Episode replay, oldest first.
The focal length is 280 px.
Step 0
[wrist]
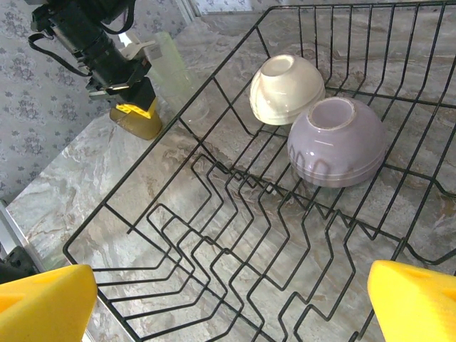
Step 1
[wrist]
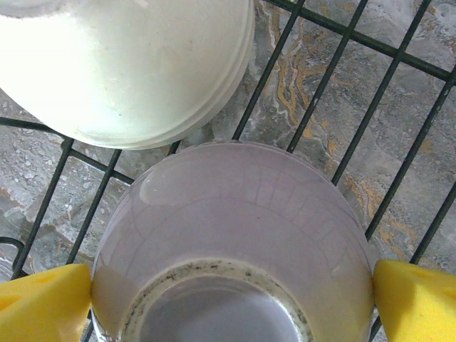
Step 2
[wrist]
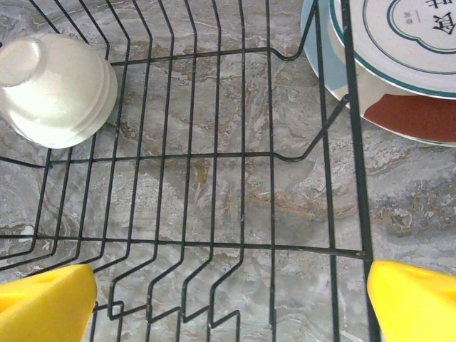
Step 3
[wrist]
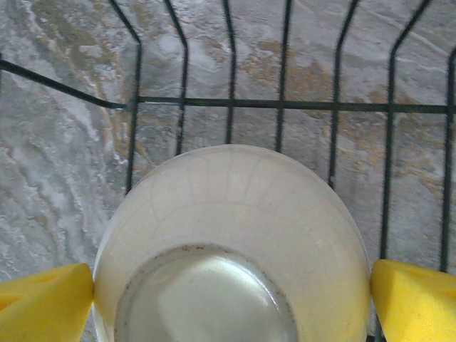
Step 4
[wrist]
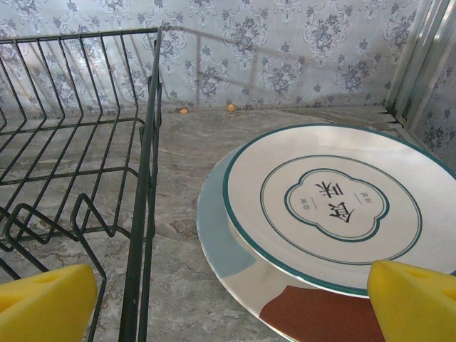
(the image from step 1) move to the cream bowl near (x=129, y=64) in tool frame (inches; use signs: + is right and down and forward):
-1.2, -2.6, +0.7
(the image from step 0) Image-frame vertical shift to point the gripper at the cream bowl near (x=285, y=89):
up
